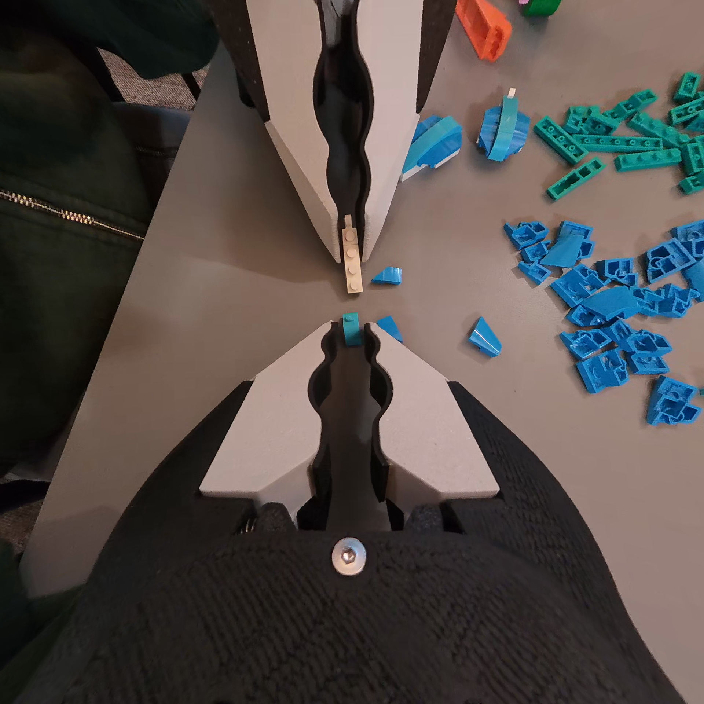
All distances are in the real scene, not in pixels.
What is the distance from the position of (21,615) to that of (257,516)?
17.2cm

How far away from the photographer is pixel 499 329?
15.3 centimetres

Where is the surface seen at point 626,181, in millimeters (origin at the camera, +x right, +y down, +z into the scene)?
(152, -95, 164)

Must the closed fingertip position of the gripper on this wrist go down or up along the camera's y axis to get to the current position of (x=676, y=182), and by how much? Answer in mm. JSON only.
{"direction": "up", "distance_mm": 80}

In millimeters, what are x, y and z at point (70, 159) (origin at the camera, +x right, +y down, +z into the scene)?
(-190, -130, 199)

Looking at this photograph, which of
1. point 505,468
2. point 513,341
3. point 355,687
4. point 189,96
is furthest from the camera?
point 189,96

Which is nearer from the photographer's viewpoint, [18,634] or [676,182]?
[18,634]

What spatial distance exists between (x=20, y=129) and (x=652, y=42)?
0.377 m

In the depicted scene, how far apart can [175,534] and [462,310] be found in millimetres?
147

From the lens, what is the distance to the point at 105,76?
0.331m

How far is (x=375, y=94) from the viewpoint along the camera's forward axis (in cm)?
11.7

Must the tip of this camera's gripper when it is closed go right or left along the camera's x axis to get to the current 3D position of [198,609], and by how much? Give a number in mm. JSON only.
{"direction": "left", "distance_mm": 23}

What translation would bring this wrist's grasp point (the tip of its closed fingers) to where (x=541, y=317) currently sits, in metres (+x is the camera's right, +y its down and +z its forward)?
(0.099, -0.004, 0.000)

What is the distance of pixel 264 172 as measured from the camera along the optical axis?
17.4 cm

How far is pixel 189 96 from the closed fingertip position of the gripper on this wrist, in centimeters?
134.9

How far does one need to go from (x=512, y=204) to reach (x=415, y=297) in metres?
0.076

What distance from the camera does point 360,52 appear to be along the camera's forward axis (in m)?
0.111

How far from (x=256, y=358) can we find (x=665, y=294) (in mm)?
211

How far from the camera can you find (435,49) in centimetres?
11.3

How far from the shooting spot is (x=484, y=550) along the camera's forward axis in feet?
0.167

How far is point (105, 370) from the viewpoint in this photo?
15.8 cm

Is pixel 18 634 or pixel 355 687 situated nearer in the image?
pixel 355 687

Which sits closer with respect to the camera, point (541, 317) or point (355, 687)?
point (355, 687)

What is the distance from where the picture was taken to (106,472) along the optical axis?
0.149 m

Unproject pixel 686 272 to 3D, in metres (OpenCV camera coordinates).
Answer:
(0.172, -0.041, 0.152)

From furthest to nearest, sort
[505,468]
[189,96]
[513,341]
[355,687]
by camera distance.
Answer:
[189,96] → [513,341] → [505,468] → [355,687]

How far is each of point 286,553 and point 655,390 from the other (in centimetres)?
18.3
